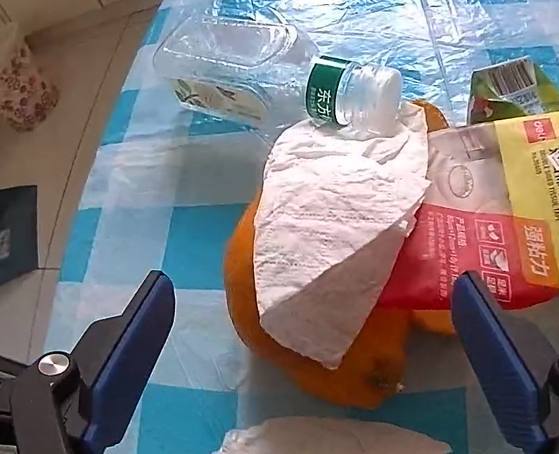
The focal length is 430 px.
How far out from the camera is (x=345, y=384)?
169 mm

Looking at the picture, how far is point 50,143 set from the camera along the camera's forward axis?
1002 mm

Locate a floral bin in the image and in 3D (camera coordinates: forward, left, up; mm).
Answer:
(17,86), at (941, 694, 336)

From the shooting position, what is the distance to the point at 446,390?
0.184 m

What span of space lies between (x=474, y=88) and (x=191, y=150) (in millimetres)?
187

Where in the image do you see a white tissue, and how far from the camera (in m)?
(334, 227), 0.151 m

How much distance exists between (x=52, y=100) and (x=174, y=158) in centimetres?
100.5

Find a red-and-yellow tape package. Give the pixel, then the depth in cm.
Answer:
[524, 227], 15.7 cm

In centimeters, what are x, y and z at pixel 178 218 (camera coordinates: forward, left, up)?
(26.6, 6.3, 0.5)

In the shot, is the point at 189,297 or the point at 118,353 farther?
the point at 189,297

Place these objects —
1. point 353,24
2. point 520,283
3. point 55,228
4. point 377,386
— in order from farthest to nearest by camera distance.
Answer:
point 55,228 > point 353,24 > point 377,386 > point 520,283

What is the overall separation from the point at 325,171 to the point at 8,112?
1142mm

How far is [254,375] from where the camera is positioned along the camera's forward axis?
212mm

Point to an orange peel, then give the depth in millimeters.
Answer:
[351, 377], 168 millimeters

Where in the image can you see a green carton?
(510, 88)

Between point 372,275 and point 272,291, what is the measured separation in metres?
0.036

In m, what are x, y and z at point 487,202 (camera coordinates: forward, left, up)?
(0.170, -0.088, 0.009)

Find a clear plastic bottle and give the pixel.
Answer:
(256, 71)

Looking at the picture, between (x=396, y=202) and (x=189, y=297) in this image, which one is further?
(x=189, y=297)

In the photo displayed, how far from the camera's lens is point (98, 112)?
3.302ft

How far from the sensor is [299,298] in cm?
14.4

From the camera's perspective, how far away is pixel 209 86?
25.8cm

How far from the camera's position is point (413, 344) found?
198 millimetres
